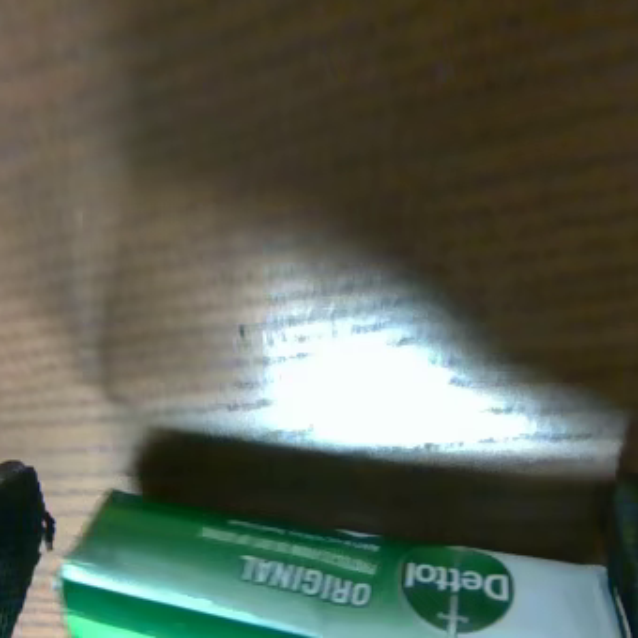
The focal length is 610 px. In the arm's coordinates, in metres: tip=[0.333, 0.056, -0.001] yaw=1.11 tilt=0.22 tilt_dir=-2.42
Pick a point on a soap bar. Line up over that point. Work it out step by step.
Soap bar: at (179, 571)
Spot straight below the gripper: (331, 471)
Offset right in the picture ≈ -0.022 m
Offset up in the picture ≈ -0.010 m
Picture right, in the arm's axes = (cos(yaw), sin(yaw)) = (cos(1.11), sin(1.11)) = (0.445, 0.896)
Picture up, in the arm's axes = (-sin(yaw), cos(yaw)) = (-0.896, 0.445)
Move = offset right × picture right + offset up × picture up = -0.022 × (0.445, 0.896) + (-0.010) × (-0.896, 0.445) = (-0.001, -0.024) m
Target = tip + move = (0.333, 0.056) + (-0.001, -0.024) = (0.332, 0.032) m
Distance to move = √((-0.001)² + (-0.024)²) = 0.024 m
Lined up before the move (within 0.02 m)? 0.024 ≥ 0.02, so no
